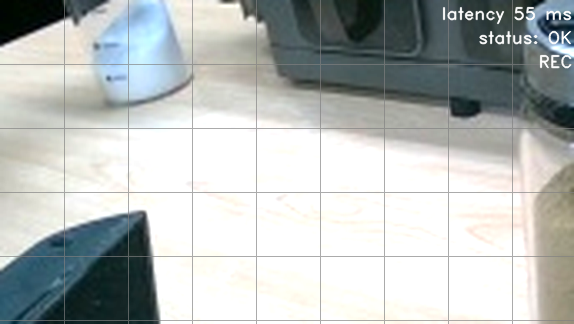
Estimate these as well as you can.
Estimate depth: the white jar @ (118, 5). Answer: About 45.6 centimetres
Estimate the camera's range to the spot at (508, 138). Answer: About 33.5 centimetres
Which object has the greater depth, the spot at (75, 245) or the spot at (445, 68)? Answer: The spot at (445, 68)
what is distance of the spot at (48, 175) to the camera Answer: About 41.0 centimetres
